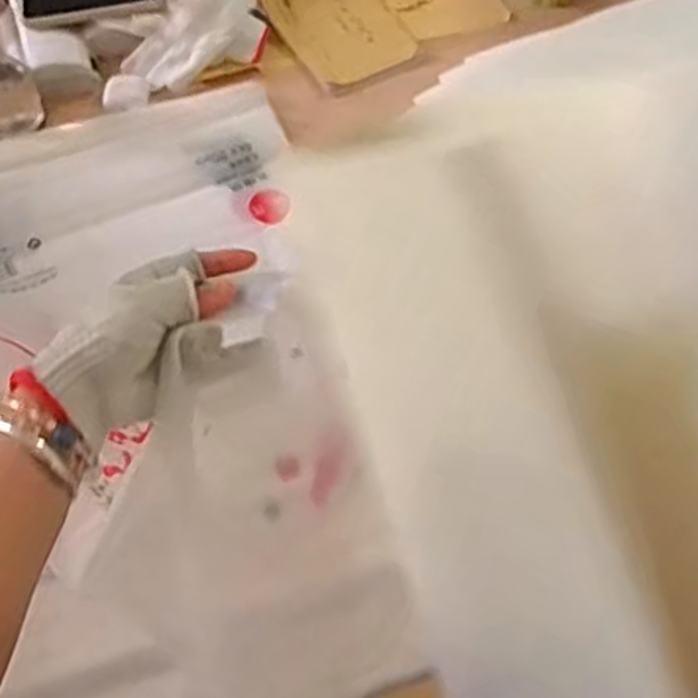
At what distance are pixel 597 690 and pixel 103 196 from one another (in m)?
0.625

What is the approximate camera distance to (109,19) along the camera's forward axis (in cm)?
93.6

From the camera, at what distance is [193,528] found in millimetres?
671

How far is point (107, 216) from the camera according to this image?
2.676 feet

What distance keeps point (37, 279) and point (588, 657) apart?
57.9 centimetres

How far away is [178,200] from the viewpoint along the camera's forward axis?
826 mm

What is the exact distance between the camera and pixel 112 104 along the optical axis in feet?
2.968

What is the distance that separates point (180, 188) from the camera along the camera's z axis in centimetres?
83.1

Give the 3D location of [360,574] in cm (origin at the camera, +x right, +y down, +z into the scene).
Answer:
(0.5, 15.4, 64.4)

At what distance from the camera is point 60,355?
0.453m

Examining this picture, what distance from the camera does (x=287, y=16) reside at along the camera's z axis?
98.9 cm

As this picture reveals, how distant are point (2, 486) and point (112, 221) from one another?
0.444 m

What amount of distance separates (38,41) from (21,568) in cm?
69.0

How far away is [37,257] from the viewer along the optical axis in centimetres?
78.5

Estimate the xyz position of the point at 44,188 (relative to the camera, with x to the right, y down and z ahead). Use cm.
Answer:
(-29.7, -15.6, 82.2)

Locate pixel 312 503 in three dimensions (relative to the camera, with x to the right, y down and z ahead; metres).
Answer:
(-0.030, 0.114, 0.686)

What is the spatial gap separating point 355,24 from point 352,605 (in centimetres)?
66.1
